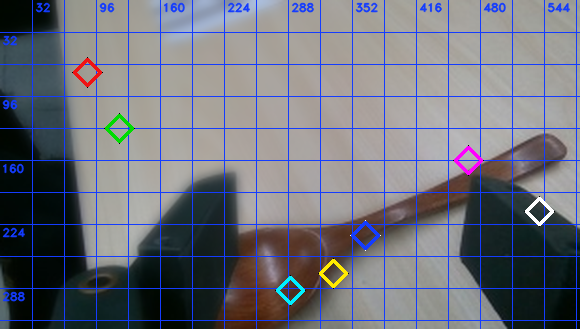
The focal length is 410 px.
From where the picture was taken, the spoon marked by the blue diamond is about 16 cm away.
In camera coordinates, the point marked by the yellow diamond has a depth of 17 cm.
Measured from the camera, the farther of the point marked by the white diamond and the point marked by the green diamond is the point marked by the green diamond.
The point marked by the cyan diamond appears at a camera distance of 15 cm.
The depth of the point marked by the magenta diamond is 19 cm.
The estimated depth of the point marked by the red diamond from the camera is 27 cm.
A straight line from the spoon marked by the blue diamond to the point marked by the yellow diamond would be 2 cm long.
